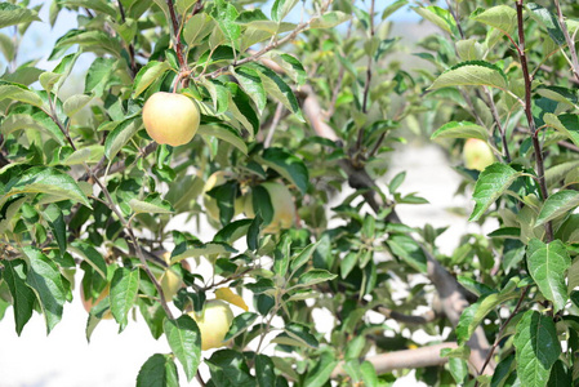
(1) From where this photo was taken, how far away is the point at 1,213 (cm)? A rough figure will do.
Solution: Estimated at 121 centimetres.
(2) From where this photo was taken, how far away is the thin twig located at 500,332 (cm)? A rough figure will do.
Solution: Estimated at 134 centimetres.
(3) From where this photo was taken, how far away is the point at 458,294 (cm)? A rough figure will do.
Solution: Estimated at 165 centimetres.
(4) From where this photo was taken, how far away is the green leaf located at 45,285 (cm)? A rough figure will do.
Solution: Estimated at 120 centimetres.
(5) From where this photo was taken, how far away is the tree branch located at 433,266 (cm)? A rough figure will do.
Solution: Estimated at 167 centimetres.
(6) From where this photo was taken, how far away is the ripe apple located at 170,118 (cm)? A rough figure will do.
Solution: Estimated at 114 centimetres.
